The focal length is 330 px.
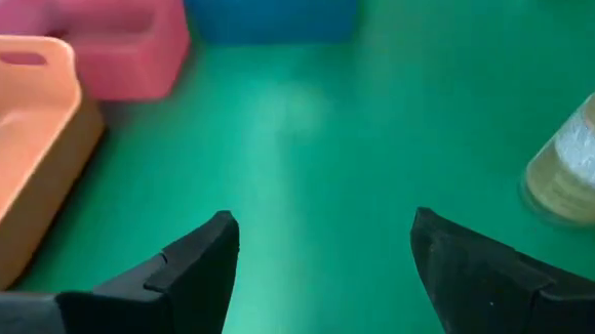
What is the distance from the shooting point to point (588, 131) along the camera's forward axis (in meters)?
0.194

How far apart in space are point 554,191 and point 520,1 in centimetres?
29.0

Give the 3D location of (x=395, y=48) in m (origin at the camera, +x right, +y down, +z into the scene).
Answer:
(0.106, -0.129, 0.363)

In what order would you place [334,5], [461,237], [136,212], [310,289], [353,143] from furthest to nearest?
[334,5] > [353,143] > [136,212] > [310,289] > [461,237]

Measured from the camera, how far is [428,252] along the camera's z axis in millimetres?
94

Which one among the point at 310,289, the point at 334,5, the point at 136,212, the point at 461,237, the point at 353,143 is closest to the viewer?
the point at 461,237

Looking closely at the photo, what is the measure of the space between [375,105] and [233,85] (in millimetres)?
146

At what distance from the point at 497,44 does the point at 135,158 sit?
386 millimetres

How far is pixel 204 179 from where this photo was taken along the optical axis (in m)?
0.280

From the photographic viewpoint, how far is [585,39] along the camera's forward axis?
1.163ft

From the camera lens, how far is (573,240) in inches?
9.16

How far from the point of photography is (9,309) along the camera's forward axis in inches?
1.37

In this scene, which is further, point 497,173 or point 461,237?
point 497,173

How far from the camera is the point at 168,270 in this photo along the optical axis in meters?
0.065

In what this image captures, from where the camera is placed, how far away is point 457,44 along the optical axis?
14.25 inches

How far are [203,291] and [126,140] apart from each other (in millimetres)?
279

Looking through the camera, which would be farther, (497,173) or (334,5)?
(334,5)

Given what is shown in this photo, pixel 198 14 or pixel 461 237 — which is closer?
pixel 461 237

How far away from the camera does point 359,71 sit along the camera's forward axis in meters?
0.346

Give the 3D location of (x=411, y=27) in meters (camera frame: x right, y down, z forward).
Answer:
(0.131, -0.161, 0.383)

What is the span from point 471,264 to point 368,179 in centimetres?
19.7

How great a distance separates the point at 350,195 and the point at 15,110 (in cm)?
33.9

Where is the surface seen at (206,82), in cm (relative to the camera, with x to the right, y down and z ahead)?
(-9.6, -8.9, 34.9)
